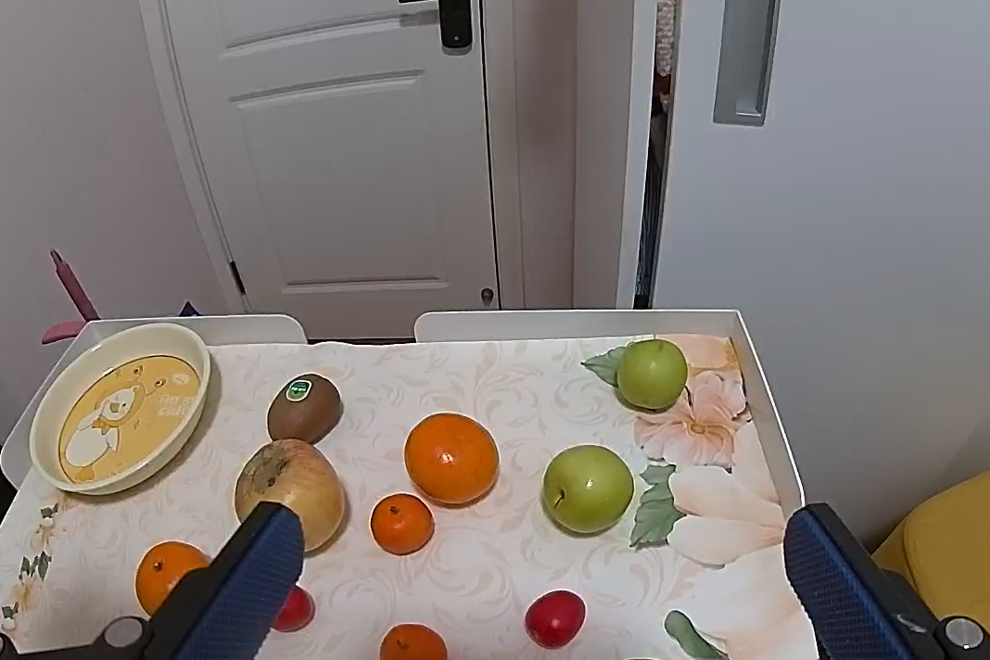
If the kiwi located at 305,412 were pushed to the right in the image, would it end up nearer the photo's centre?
yes
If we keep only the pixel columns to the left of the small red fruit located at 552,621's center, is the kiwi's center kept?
yes
